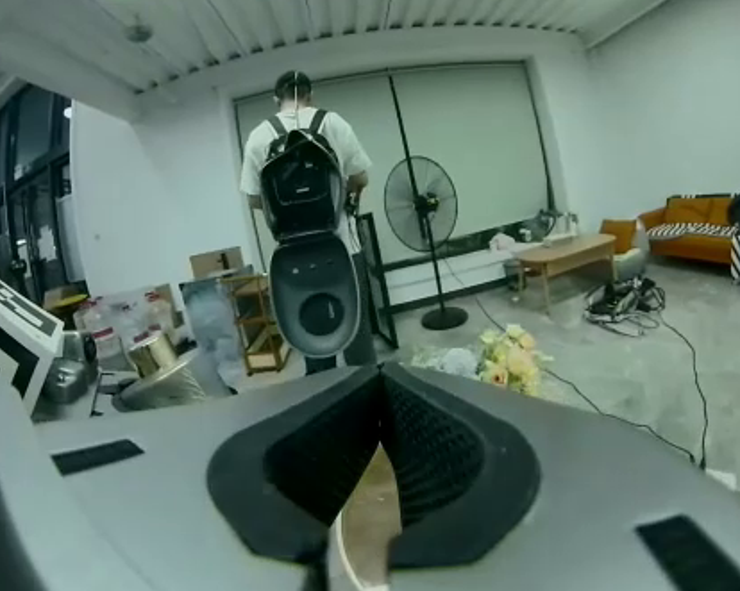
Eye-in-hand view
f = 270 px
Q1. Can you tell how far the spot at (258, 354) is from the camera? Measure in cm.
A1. 199 cm

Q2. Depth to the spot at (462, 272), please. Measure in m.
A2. 2.56 m

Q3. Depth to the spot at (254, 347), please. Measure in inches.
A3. 83 in

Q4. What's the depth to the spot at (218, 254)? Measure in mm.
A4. 2296 mm

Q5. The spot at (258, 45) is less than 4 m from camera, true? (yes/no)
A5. yes

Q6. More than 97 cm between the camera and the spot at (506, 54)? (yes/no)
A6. yes

